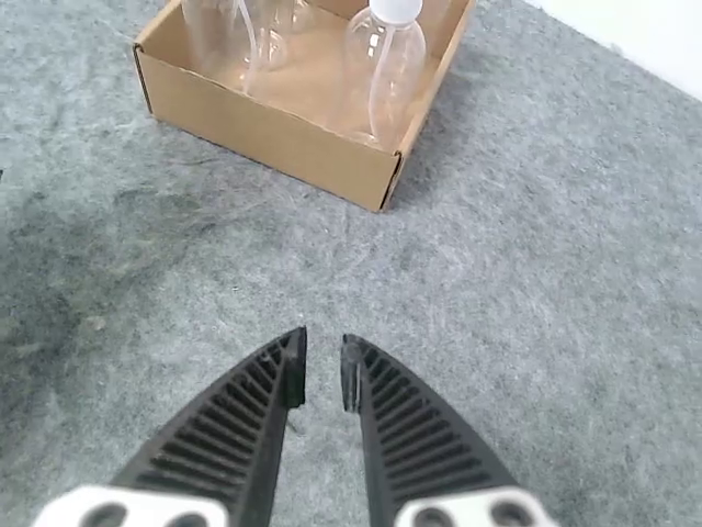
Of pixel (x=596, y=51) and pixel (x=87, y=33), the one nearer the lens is pixel (x=87, y=33).
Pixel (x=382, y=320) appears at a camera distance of 0.26 m.
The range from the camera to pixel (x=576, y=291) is 0.29 m.
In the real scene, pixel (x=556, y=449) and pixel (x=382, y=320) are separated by 0.11 m, point to point.
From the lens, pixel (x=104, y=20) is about 0.33 m away.
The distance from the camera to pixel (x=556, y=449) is 0.24 m.
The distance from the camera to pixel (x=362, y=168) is 0.26 m.
